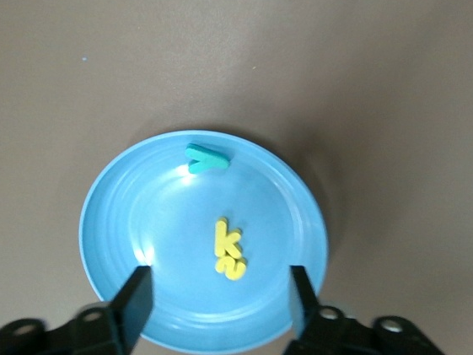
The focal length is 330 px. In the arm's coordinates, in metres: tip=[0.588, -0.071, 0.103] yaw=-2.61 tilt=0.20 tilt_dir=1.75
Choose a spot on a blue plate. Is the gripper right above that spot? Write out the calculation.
Blue plate: pixel (121, 204)
Where the gripper would land: (237, 198)
Offset right in the image ≈ -0.096 m
Offset up in the image ≈ -0.005 m
Image right, in the arm's axes = (cos(yaw), sin(yaw)) = (cos(-2.61), sin(-2.61)) = (-0.862, -0.507)
Image up, in the arm's axes = (-sin(yaw), cos(yaw)) = (0.507, -0.862)
Move = offset right × image right + offset up × image up = -0.096 × (-0.862, -0.507) + (-0.005) × (0.507, -0.862) = (0.080, 0.053) m
Goal = tip + move = (0.588, -0.071) + (0.080, 0.053) = (0.668, -0.018) m
Length of the move = √(0.080² + 0.053²) = 0.096 m
Lined up (within 0.02 m)? 0.096 ≥ 0.02, so no
